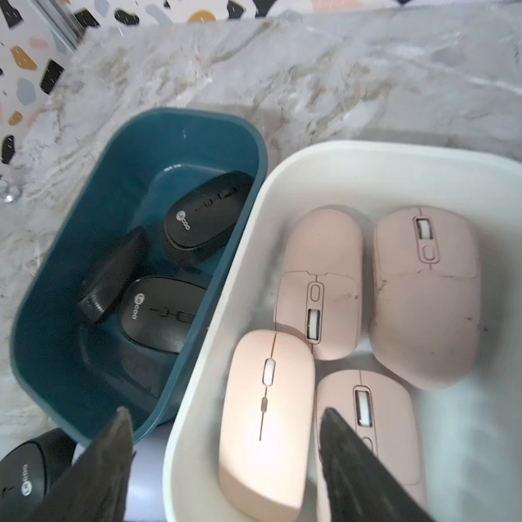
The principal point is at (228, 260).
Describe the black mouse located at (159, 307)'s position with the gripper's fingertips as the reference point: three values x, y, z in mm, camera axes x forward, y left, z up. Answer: (142, 55, 15)
